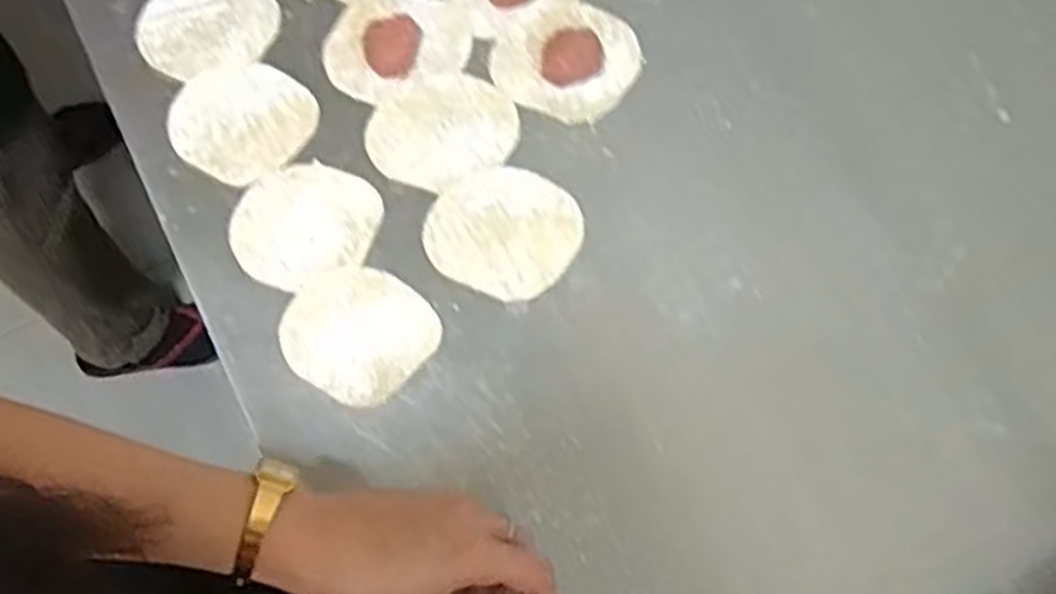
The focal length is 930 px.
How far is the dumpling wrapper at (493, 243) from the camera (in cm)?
54.6
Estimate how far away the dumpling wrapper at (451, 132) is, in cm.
56.5
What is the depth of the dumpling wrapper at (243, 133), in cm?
57.1
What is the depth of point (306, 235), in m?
0.548
